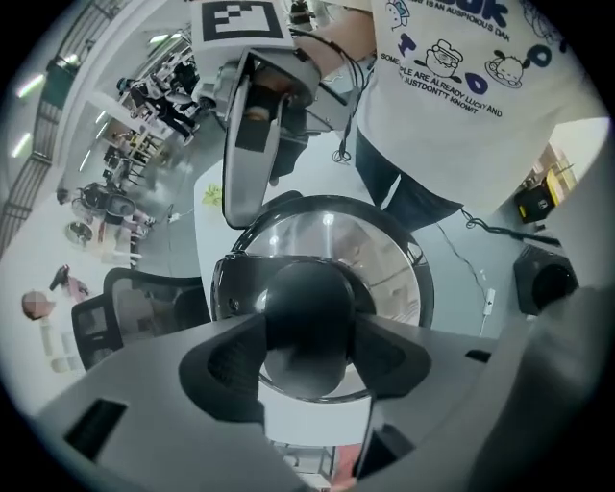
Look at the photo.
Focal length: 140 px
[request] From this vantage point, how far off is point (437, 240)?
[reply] Approximately 88.9 centimeters.
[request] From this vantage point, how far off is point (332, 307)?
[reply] Approximately 8.0 centimeters.
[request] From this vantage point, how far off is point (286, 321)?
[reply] Approximately 8.2 centimeters.
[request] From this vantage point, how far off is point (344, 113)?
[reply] Approximately 11.3 centimeters.
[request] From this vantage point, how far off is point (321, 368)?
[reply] Approximately 7.3 centimeters.
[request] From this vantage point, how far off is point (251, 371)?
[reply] Approximately 6.4 centimeters.
